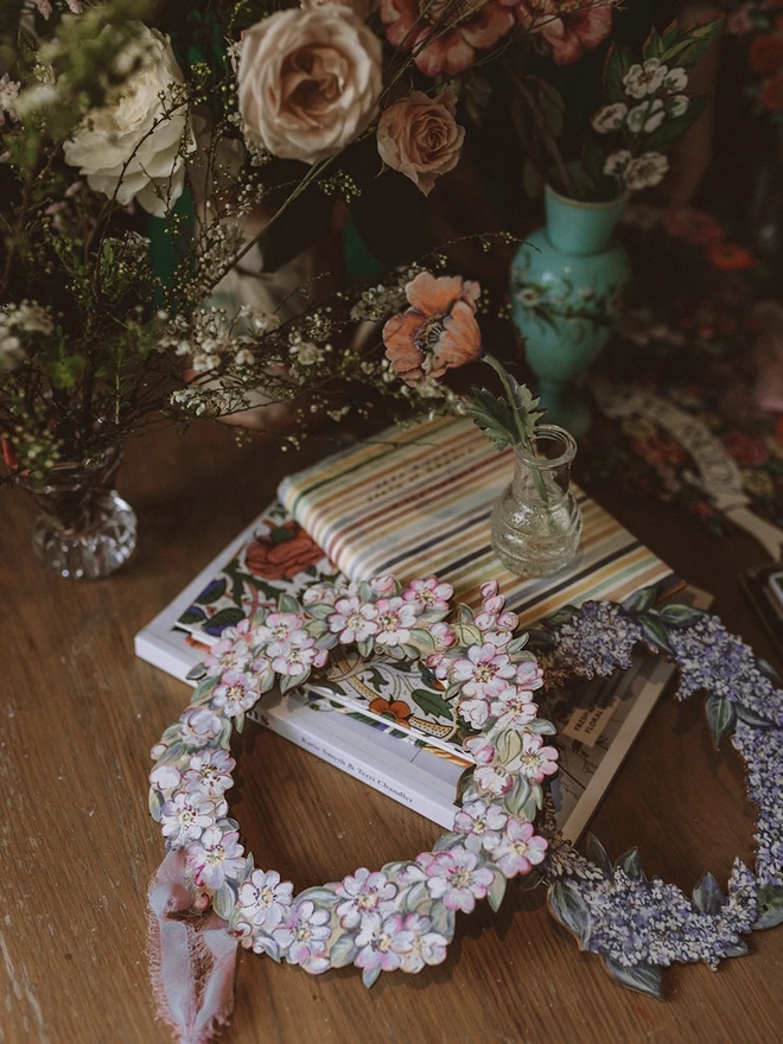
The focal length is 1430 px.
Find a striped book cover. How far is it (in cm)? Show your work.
Location: (450, 521)
Opposite edges: (286, 478), (670, 574)
Size in pixels = sqrt((670 - 286)^2 + (574 - 478)^2) = 396 px
Actual size ≈ 24.8 cm
Depth = focal length * actual size / size in pixels = 1430 * 24.8 / 396 = 89.6 cm
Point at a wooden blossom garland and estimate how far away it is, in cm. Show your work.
Location: (364, 897)
Opposite edges: (158, 997), (514, 616)
Size in pixels = sqrt((514 - 158)^2 + (997 - 616)^2) = 521 px
Actual size ≈ 28.2 cm
Depth = focal length * actual size / size in pixels = 1430 * 28.2 / 521 = 77.4 cm
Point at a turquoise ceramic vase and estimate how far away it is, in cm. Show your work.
Location: (568, 299)
Opposite edges: (554, 422), (578, 199)
Size in pixels = sqrt((578 - 554)^2 + (422 - 199)^2) = 224 px
Actual size ≈ 14.7 cm
Depth = focal length * actual size / size in pixels = 1430 * 14.7 / 224 = 93.8 cm
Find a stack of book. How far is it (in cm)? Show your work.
Location: (415, 538)
Opposite edges: (230, 547), (657, 694)
Size in pixels = sqrt((657 - 230)^2 + (694 - 547)^2) = 452 px
Actual size ≈ 27.5 cm
Depth = focal length * actual size / size in pixels = 1430 * 27.5 / 452 = 87.0 cm
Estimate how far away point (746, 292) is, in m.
1.126
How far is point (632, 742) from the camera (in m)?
0.832
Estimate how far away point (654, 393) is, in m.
1.050
